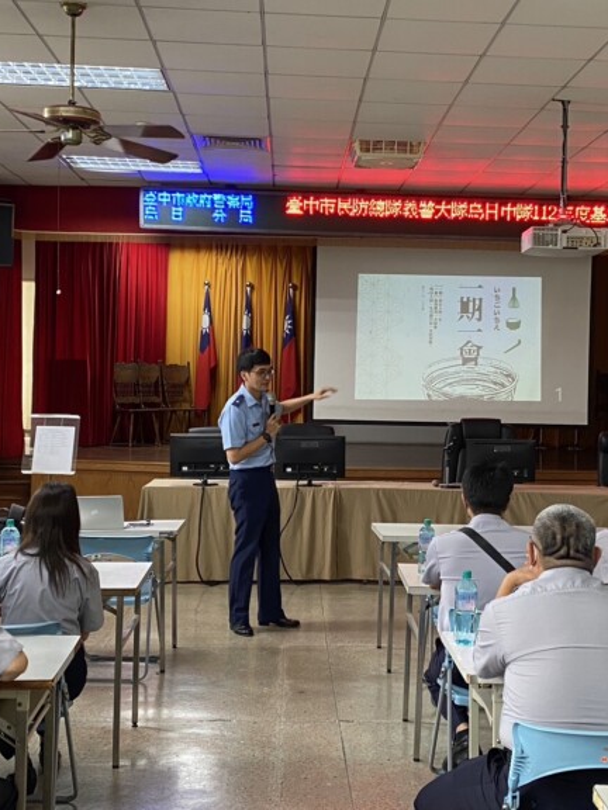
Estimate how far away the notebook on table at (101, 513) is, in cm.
584.8
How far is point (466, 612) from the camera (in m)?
3.62
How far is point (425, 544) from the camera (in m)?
5.60
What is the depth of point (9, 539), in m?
4.90
